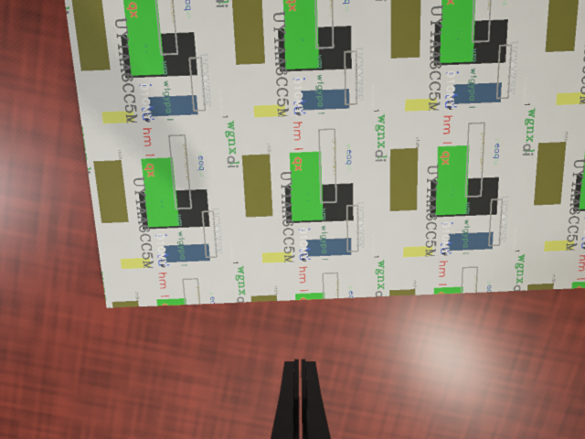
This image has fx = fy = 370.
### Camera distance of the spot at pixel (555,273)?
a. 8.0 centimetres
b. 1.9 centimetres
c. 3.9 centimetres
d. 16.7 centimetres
d. 16.7 centimetres

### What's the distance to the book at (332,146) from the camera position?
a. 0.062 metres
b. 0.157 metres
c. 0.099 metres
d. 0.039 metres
b. 0.157 metres

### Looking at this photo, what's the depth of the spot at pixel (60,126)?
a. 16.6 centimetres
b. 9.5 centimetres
a. 16.6 centimetres

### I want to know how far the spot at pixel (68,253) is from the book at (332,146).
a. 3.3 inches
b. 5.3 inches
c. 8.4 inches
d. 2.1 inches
b. 5.3 inches

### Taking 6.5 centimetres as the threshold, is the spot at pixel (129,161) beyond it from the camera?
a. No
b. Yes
b. Yes

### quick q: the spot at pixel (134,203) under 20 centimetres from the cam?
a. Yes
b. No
a. Yes

